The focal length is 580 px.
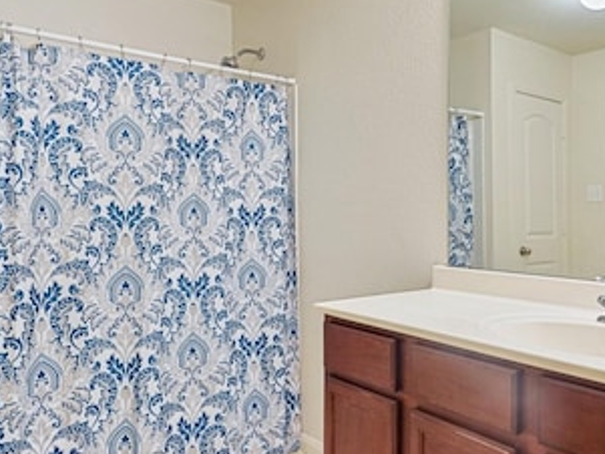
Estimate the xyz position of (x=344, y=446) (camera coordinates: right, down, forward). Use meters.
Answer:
(0.13, 0.62, 1.65)

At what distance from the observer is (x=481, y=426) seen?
122 cm

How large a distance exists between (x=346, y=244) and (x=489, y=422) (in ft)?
4.47

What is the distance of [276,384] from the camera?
268 centimetres

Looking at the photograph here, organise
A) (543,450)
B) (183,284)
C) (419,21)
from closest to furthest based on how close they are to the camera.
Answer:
(543,450)
(419,21)
(183,284)

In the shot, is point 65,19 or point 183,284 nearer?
point 183,284

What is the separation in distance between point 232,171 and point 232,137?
147mm

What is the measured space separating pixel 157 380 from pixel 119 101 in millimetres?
1092

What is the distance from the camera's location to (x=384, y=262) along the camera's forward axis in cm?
228

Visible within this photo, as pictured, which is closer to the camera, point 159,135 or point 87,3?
point 159,135

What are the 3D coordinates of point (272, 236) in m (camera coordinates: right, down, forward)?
(-0.12, 0.04, 2.67)

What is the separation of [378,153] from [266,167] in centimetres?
58

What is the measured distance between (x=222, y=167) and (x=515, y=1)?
1379mm

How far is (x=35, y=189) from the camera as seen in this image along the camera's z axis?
218 cm

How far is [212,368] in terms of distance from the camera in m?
2.55

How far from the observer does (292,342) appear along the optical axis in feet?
9.00

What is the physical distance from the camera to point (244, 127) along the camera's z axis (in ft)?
8.53

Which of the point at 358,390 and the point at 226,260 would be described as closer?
the point at 358,390

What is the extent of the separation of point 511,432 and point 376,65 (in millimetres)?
1572

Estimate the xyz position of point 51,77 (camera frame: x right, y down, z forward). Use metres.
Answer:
(-0.85, -0.53, 2.19)

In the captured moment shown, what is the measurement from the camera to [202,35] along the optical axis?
328 cm

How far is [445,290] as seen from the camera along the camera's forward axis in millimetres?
1973

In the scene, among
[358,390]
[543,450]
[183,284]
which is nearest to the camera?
[543,450]
